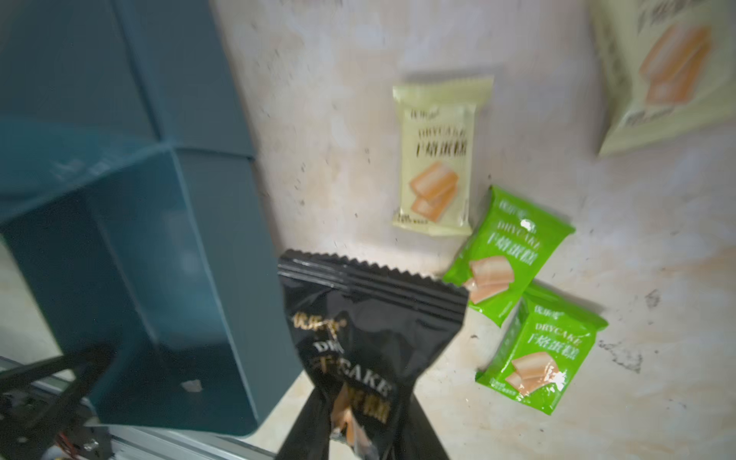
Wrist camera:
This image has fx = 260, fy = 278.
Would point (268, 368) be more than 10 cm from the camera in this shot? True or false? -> true
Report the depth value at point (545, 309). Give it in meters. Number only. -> 0.159
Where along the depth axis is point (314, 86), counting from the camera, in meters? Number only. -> 0.178
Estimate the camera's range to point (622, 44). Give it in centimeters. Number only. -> 12.3
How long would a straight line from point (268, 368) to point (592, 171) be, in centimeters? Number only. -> 22.8
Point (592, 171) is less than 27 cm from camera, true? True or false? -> true
